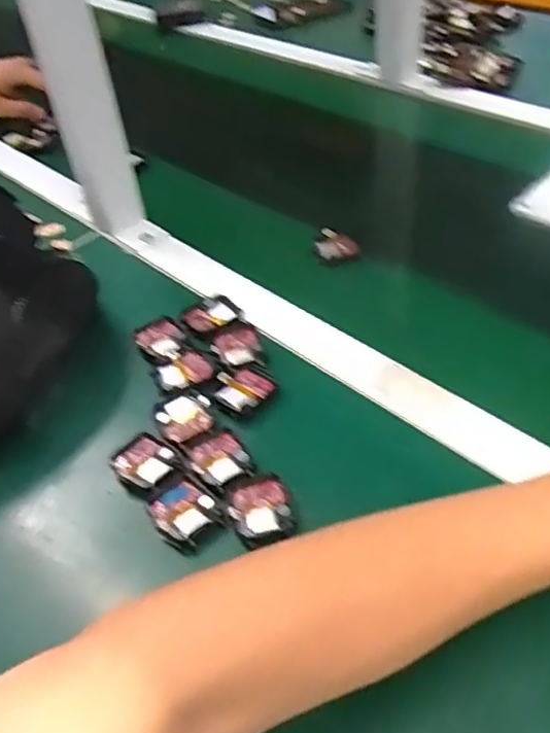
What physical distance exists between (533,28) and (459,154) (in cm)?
24.0

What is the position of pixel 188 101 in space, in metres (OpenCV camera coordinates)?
(-0.129, -0.397, 1.026)

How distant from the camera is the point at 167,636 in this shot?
0.832 ft

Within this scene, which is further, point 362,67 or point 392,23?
point 362,67

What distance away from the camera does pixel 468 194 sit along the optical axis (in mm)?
969

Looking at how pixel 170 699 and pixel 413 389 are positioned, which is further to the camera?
pixel 413 389

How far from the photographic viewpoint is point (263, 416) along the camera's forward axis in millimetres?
480

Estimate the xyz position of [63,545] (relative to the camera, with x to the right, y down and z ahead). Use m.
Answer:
(-0.136, 0.115, 0.441)

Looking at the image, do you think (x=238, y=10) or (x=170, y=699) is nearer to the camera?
(x=170, y=699)

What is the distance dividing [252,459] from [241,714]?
202 mm

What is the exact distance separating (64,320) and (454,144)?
63.7cm

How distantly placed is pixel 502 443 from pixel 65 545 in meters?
0.296

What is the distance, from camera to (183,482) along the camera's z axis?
442mm

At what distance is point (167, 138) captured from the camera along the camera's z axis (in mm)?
1025

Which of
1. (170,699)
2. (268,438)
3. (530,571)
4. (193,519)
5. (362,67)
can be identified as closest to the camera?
(170,699)

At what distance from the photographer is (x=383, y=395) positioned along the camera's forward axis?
0.492m

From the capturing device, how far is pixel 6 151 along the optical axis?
1.022 m

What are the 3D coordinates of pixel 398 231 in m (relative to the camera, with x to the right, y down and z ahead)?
(0.184, -0.202, 1.023)

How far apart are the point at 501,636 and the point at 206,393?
9.77 inches

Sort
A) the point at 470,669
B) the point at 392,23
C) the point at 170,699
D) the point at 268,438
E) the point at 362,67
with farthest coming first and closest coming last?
the point at 362,67
the point at 392,23
the point at 268,438
the point at 470,669
the point at 170,699

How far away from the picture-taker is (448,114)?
2.977 ft

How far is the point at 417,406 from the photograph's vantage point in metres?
0.484

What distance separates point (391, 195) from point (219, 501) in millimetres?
695
